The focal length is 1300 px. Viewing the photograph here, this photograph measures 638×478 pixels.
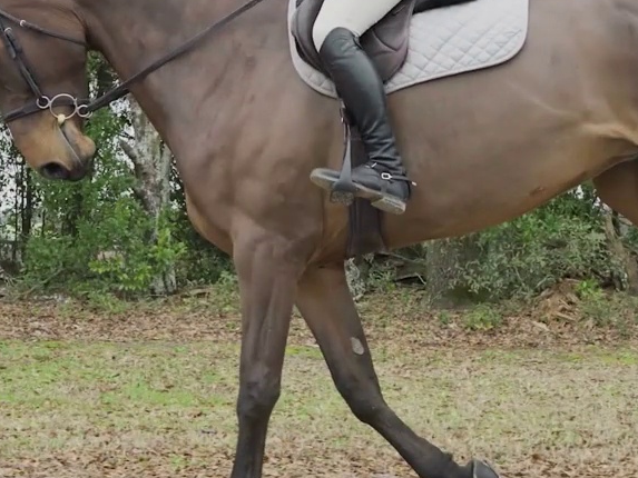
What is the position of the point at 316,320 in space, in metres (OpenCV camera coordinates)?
(-0.01, 0.36, 5.79)

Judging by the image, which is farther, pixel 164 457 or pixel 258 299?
pixel 164 457

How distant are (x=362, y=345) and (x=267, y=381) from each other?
632mm

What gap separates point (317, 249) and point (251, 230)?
328mm

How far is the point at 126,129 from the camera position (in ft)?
74.5

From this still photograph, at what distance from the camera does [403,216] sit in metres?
5.48

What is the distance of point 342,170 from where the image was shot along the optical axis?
519cm

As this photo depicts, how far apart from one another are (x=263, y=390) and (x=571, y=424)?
4247 mm

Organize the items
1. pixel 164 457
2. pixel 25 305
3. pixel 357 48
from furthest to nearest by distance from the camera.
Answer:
pixel 25 305
pixel 164 457
pixel 357 48

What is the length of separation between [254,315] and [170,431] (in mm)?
3501

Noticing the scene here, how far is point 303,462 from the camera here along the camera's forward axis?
7292 millimetres

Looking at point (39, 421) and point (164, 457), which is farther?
point (39, 421)

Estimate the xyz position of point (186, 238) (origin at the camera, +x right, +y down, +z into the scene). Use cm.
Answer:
(-235, -1, 2308)

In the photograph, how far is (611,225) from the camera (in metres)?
19.1

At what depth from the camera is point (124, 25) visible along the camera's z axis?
5.79m

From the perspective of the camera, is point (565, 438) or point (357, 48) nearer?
point (357, 48)

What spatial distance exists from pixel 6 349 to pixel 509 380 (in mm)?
6244

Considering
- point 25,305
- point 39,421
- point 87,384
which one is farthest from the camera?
point 25,305

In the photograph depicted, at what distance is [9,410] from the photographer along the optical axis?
9.82 metres

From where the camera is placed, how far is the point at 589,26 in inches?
215

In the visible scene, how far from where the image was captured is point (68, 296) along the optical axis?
21.0m

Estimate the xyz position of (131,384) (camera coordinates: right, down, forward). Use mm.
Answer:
(-1701, 1320, 11849)

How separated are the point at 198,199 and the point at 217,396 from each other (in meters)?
5.64
